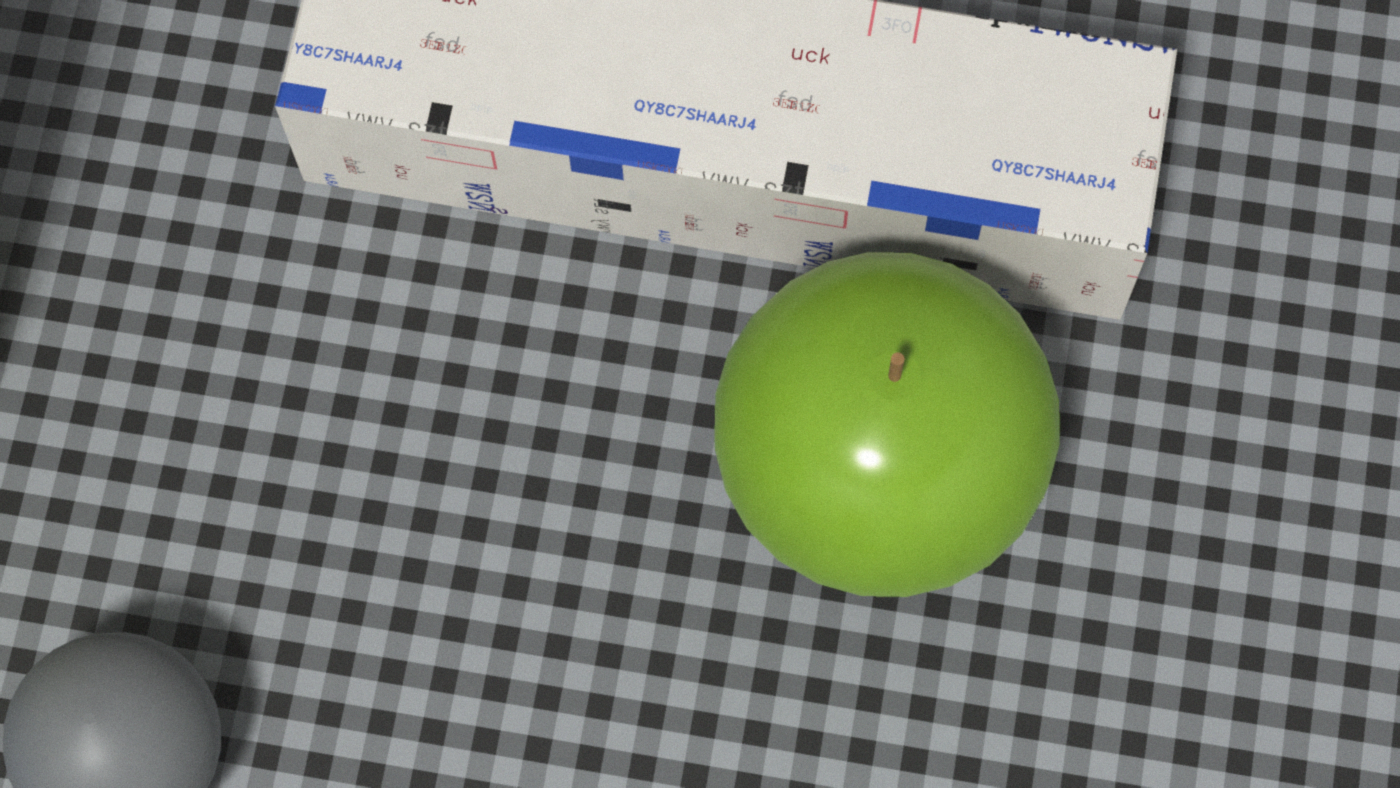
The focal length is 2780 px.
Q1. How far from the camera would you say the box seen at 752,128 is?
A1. 57.2 centimeters.

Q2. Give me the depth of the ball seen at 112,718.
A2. 53.7 centimeters.

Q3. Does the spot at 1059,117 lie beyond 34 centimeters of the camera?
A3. Yes.

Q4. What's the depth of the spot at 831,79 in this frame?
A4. 57.6 centimeters.

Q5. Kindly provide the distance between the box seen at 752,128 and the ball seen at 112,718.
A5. 17.4 centimeters.

